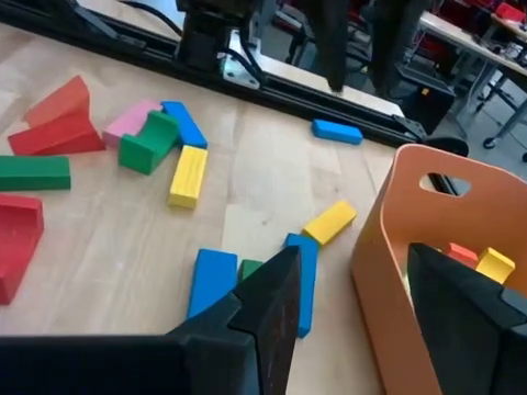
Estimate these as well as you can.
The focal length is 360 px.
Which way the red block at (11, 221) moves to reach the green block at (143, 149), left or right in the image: right.
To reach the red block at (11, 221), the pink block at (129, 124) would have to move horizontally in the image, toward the left.
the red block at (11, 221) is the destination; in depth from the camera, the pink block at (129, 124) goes closer
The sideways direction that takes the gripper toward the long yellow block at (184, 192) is left.
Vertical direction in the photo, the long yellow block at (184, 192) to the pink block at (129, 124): up.
